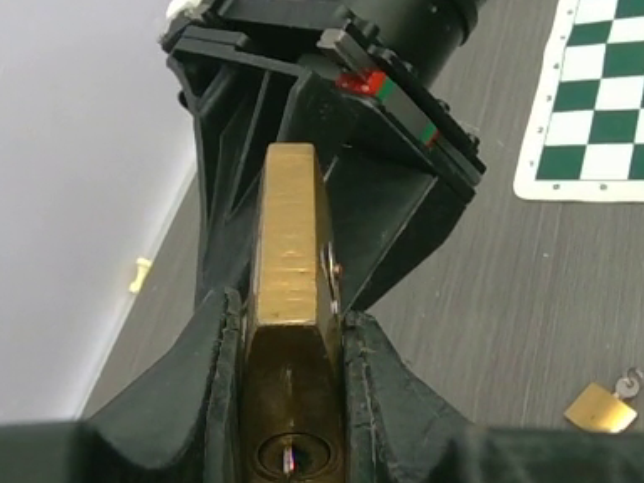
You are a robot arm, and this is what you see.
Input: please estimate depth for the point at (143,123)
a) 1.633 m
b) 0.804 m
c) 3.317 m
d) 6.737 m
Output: b)
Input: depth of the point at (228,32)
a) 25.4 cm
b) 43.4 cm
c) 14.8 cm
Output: a)
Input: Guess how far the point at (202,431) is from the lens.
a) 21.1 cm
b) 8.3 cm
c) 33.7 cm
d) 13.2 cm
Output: b)
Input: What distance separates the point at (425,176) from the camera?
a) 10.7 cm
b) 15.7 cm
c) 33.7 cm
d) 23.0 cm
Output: d)
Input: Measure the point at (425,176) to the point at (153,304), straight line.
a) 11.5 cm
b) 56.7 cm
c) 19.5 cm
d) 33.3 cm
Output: b)
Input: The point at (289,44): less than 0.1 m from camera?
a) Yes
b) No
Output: b)
